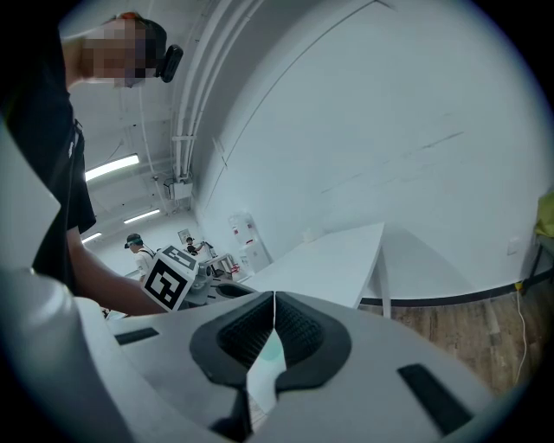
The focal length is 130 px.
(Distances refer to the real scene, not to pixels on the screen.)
**Please determine how far apart point (312, 183) and point (314, 157) are. Reply in plain English.**
The distance from point (312, 183) to point (314, 157) is 194 millimeters.

**Compare the depth of point (312, 183) and point (280, 236); which is closer to the camera? Reply in plain English.**
Of point (280, 236) and point (312, 183), the one nearer the lens is point (312, 183).

**What is the distance between point (215, 252) and point (250, 100), measured point to point? Reply in plain English.**
distance from point (215, 252) to point (250, 100) is roughly 3777 millimeters

**Can you tell how far point (250, 100) is from the camera? Reply in plain English.**
Point (250, 100) has a depth from the camera of 1063 millimeters.

**So which is further, point (215, 252) or point (231, 182)? Reply in plain English.**
Of point (215, 252) and point (231, 182), the one with the larger depth is point (215, 252).

**How far from point (280, 236) is point (298, 225)? Reply in plain English.**
The 3D distance between point (298, 225) and point (280, 236) comes to 313 millimeters.

**Checking: how far is point (314, 157) from my camera right now? Reply in plain English.**
From the viewpoint of this photo, point (314, 157) is 877 millimeters away.

